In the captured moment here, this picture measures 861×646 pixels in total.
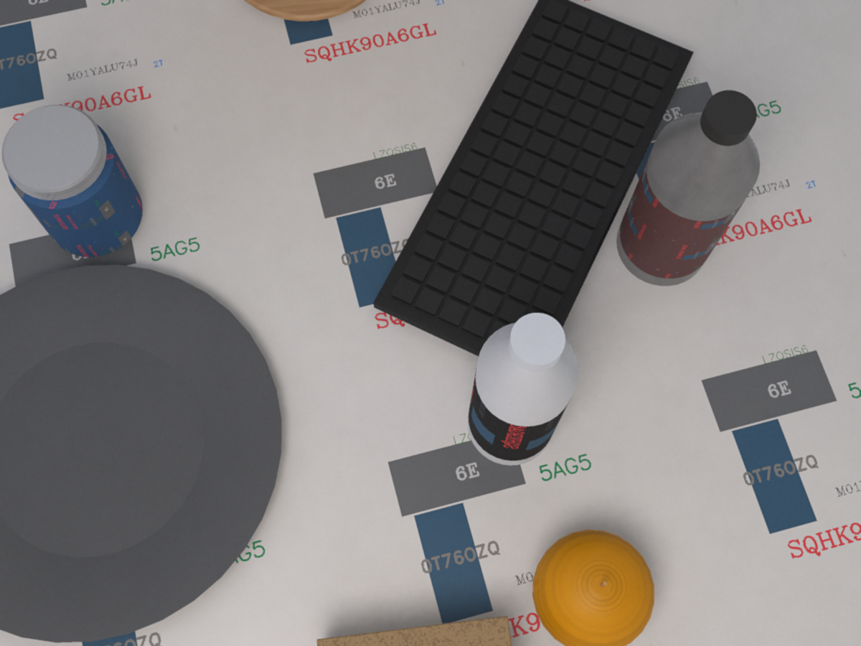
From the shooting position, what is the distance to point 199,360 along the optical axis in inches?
30.14

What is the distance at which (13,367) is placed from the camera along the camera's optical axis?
0.765 meters

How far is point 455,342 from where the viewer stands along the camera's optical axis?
30.41 inches

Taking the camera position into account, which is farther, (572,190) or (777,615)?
(572,190)

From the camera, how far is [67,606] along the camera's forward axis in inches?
27.76

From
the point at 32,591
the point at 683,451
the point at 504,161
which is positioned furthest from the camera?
the point at 504,161

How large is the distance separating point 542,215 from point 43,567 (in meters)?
0.425

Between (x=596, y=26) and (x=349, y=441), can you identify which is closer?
(x=349, y=441)

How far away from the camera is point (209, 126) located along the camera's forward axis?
2.752 feet

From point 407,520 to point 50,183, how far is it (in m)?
0.325

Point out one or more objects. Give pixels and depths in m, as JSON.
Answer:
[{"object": "plate", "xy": [125, 449], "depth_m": 0.749}, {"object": "jar", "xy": [72, 180], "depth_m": 0.702}]

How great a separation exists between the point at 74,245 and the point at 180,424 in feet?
0.498

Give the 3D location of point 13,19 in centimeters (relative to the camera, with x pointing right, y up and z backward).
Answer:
(-33.6, 24.4, -86.9)

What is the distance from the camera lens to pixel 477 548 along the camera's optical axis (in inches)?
28.86

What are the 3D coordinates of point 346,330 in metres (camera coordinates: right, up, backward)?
(-0.061, -0.005, -0.784)

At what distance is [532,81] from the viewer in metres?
0.840

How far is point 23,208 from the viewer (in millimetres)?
814

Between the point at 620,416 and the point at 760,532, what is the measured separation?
12.2cm
